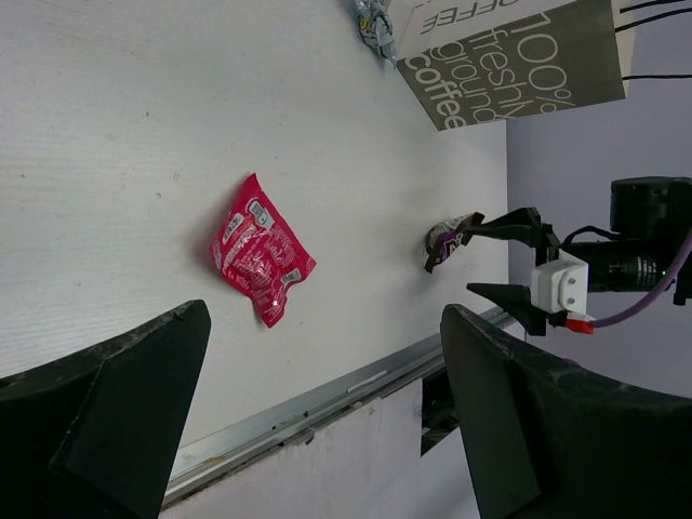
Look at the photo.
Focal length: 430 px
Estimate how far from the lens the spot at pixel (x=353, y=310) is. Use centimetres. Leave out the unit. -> 46.4
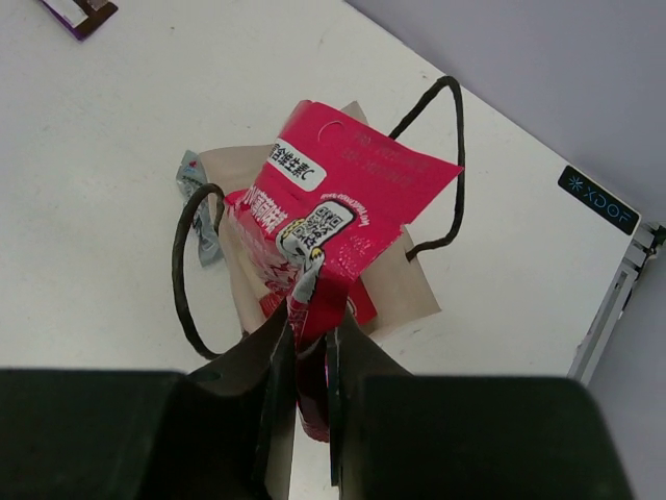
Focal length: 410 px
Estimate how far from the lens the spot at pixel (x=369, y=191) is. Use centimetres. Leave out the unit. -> 9.2
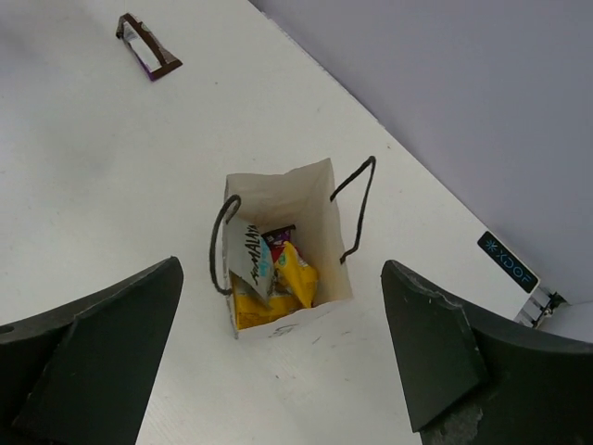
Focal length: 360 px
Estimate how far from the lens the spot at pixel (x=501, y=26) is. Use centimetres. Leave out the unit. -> 39.7
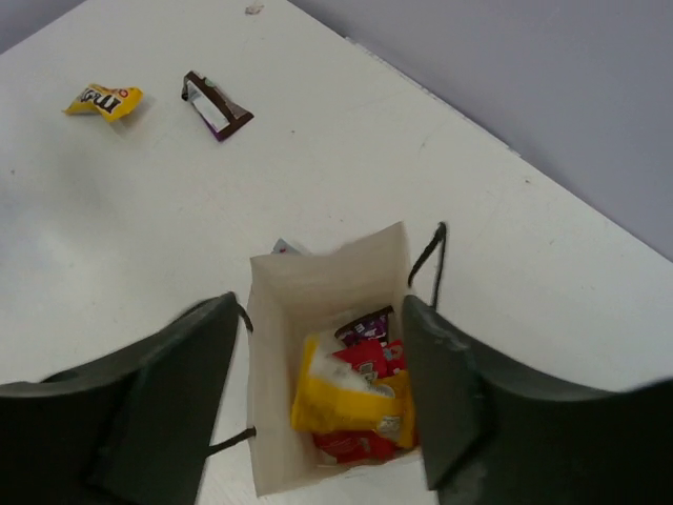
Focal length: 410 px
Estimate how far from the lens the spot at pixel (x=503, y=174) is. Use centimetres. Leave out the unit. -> 49.9
